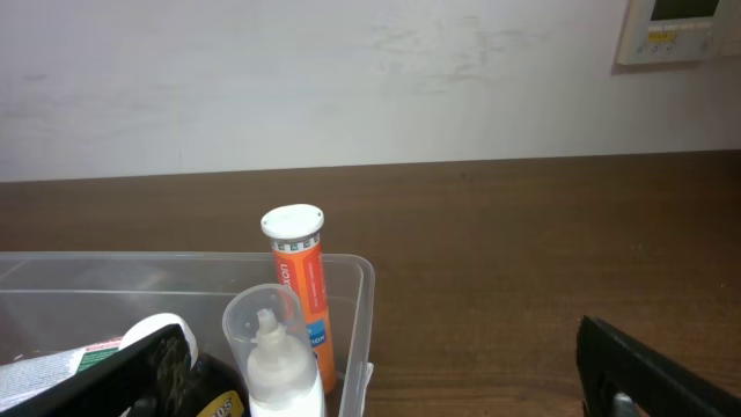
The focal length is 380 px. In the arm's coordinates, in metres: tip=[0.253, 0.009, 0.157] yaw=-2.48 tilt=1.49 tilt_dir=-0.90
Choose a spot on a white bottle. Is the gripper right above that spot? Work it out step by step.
White bottle: at (276, 359)
Where the gripper would land: below the image
Offset right in the image: about -0.038 m
Offset up in the image: about 0.034 m
Image right, in the arm's axes = (cos(yaw), sin(yaw)) = (cos(-2.48), sin(-2.48)) = (-0.789, -0.614)
Image up, in the arm's axes = (-sin(yaw), cos(yaw)) = (0.614, -0.789)
Move = offset right * image right + offset up * image up = -0.038 * (-0.789, -0.614) + 0.034 * (0.614, -0.789) = (0.051, -0.003) m
Target = tip + move = (0.253, 0.009) + (0.051, -0.003) = (0.304, 0.006) m
Distance to move = sqrt(0.051^2 + (-0.003)^2) = 0.051 m
Lined up (within 0.02 m)? 0.051 >= 0.02, so no
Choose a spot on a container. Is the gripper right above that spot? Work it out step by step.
Container: at (361, 289)
Where the gripper would land: below the image
Offset right in the image: about -0.008 m
Offset up in the image: about 0.104 m
Image right, in the arm's axes = (cos(yaw), sin(yaw)) = (cos(-2.48), sin(-2.48)) = (-0.789, -0.614)
Image up, in the arm's axes = (-sin(yaw), cos(yaw)) = (0.614, -0.789)
Move = offset right * image right + offset up * image up = -0.008 * (-0.789, -0.614) + 0.104 * (0.614, -0.789) = (0.070, -0.077) m
Target = tip + move = (0.253, 0.009) + (0.070, -0.077) = (0.323, -0.068) m
Distance to move = sqrt(0.070^2 + (-0.077)^2) = 0.104 m
Lined up (within 0.02 m)? 0.104 >= 0.02, so no
